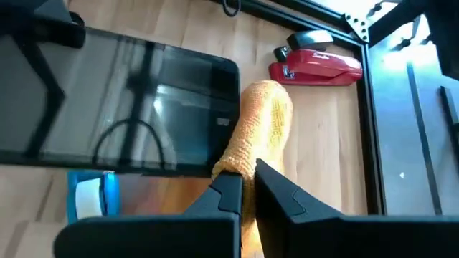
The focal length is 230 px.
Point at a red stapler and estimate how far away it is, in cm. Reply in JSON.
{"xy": [311, 67], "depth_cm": 39.1}
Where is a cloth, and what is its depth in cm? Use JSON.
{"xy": [262, 130], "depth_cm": 11.6}
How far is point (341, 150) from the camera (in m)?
0.422
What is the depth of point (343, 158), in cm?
41.9
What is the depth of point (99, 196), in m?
0.235
